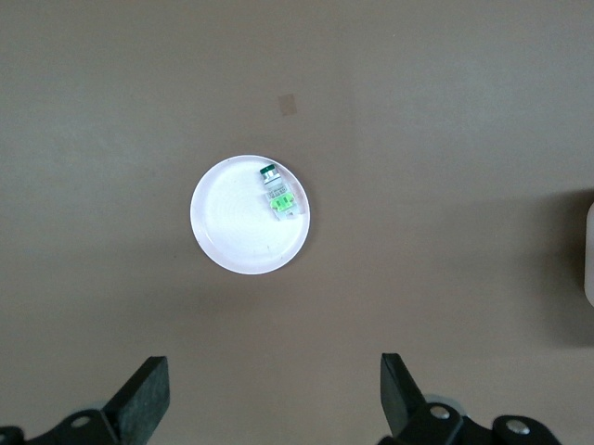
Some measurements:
Question: How much more forward travel do the fingers need to be level with the green-and-white component located at (x=277, y=196)? Give it in m.
Answer: The remaining forward travel before the fingers are even with the green-and-white component located at (x=277, y=196) is 0.376 metres.

Question: How far do I shift left or right to line up with the white plate located at (x=227, y=232)? Give it in m.
Answer: The horizontal offset in the image from the tool tip to the white plate located at (x=227, y=232) is 0.104 metres left.

Question: is it lined up with the green-and-white component located at (x=277, y=196) within 0.046 metres or not
True or false?
Answer: False.

Question: Robot, how far forward along the gripper's axis is the white plate located at (x=227, y=232) from your fingertips? Give it in m.
Answer: The white plate located at (x=227, y=232) lies ahead of the gripper tips, along the gripper axis, by 0.409 metres.

